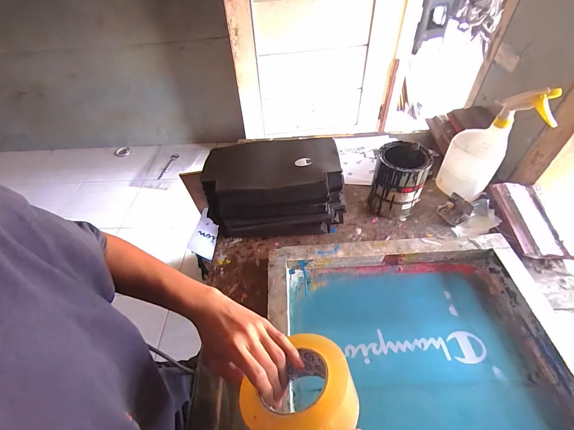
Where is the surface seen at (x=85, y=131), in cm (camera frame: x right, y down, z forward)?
(-129.2, -53.5, 185.5)

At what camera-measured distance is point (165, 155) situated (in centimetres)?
187.2

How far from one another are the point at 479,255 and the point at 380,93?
1.310 metres

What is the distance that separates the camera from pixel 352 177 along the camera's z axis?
0.788m

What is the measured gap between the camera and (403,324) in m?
0.510

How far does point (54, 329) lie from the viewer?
8.88 inches

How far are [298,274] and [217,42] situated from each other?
1.431 meters

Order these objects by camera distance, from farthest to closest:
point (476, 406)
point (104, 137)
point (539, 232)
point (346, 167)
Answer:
point (104, 137)
point (346, 167)
point (539, 232)
point (476, 406)

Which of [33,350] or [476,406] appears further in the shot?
[476,406]

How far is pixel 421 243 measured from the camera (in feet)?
1.903

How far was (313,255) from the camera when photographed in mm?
576

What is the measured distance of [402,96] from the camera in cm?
201.2

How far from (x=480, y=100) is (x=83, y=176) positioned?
2039 mm

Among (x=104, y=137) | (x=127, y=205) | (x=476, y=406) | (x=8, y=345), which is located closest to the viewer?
(x=8, y=345)

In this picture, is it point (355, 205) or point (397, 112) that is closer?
point (355, 205)

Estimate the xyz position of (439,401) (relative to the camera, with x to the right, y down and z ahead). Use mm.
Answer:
(228, 280, 435)

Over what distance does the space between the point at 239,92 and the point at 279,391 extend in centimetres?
158.6

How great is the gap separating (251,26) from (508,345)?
1477mm

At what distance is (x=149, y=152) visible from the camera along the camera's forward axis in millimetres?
1907

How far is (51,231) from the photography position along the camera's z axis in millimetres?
261

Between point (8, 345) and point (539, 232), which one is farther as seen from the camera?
point (539, 232)

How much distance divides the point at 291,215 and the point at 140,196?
140.0cm

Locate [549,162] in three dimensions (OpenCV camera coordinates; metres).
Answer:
(0.563, -0.114, 0.623)
